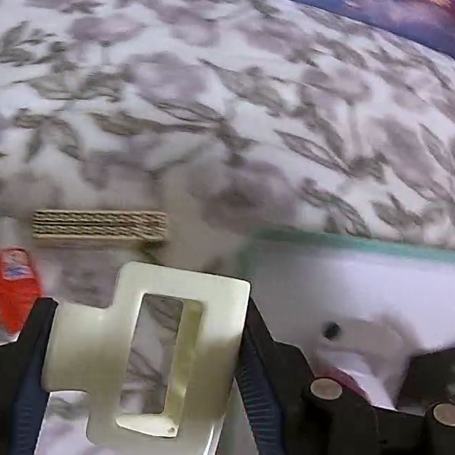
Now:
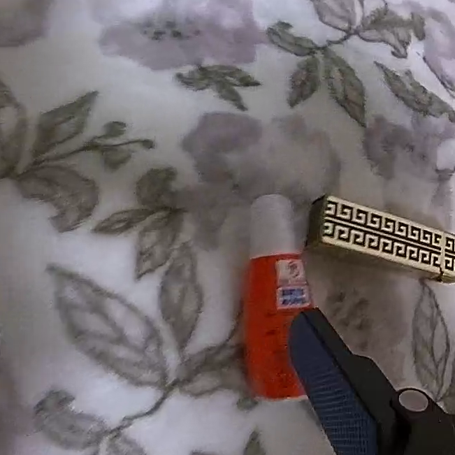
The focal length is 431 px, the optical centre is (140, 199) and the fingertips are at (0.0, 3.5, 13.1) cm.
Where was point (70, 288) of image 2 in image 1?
out of view
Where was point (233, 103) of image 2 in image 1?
out of view
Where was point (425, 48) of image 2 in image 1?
[138, 87]
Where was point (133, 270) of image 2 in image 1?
out of view
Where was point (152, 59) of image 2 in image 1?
out of view
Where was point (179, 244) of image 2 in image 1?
out of view
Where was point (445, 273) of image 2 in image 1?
[148, 239]
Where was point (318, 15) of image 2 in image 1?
[42, 96]
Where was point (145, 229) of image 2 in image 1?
out of view
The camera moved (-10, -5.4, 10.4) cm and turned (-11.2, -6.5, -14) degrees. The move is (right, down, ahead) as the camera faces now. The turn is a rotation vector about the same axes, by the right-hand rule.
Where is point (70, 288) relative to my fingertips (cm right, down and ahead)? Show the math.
Same point in image 1: out of view, so can't triangulate
Depth ≈ 15.6 cm
Right of the camera = (x − centre x) × depth / focal length = (70 − 140) × 15.6 / 431 = -2.5 cm
Down from the camera = (y − centre y) × depth / focal length = (288 − 199) × 15.6 / 431 = 3.2 cm
Offset = (right, down, depth) − fingertips = (-2.5, 3.2, 15.6) − (0.0, 3.5, 13.1) = (-2.5, -0.3, 2.5) cm
If I closed now, would that point be between the fingertips? no
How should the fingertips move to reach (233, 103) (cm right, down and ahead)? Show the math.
Same point in image 1: out of view, so can't triangulate
Depth ≈ 18.1 cm
Right of the camera ≈ 4.0 cm
Down from the camera ≈ -4.2 cm
Offset = (right, down, depth) − fingertips = (4.0, -4.2, 18.1) − (0.0, 3.5, 13.1) = (4.0, -7.7, 5.0) cm
If I closed now, would that point be between the fingertips? no
